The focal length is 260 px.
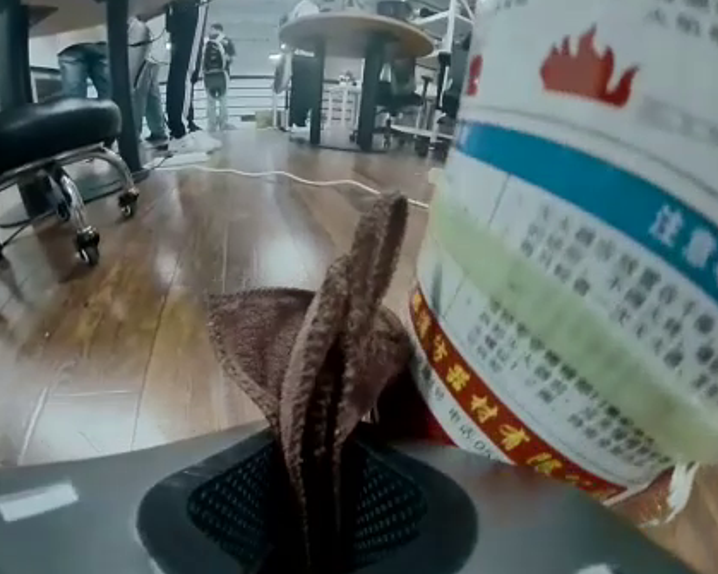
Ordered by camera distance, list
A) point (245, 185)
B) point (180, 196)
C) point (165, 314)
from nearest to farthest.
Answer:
1. point (165, 314)
2. point (180, 196)
3. point (245, 185)

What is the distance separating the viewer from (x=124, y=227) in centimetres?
33.5

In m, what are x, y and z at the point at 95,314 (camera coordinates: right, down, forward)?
(-0.266, 0.025, 0.181)

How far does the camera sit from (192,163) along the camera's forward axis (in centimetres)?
74.7

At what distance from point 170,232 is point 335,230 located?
266 millimetres

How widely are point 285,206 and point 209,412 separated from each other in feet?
1.350

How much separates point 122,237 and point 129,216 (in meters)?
0.101

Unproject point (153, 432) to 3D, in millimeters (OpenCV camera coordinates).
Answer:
(-131, 96, 121)

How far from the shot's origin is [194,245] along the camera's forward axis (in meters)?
0.314

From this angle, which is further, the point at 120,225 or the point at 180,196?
the point at 180,196

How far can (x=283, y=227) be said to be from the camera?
398mm

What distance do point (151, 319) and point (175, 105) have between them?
1243 mm

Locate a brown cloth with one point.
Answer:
(321, 357)

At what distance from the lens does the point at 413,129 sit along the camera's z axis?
235.9cm

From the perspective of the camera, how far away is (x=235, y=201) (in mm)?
474

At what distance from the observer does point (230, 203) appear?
466mm

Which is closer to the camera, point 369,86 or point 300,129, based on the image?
point 369,86

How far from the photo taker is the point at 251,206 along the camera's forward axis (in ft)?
1.503
